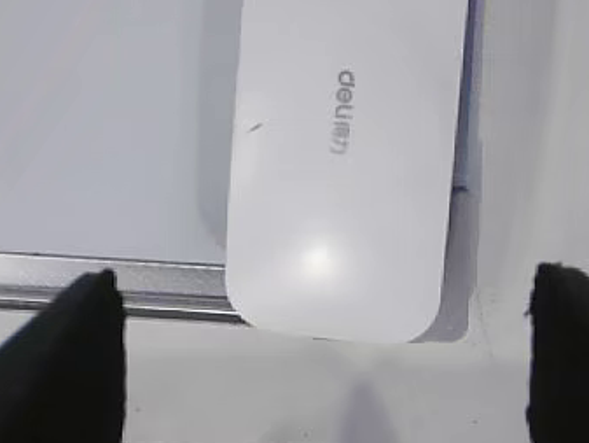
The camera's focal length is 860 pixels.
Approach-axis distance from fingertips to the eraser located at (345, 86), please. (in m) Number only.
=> 0.118
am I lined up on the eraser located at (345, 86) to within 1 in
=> Yes
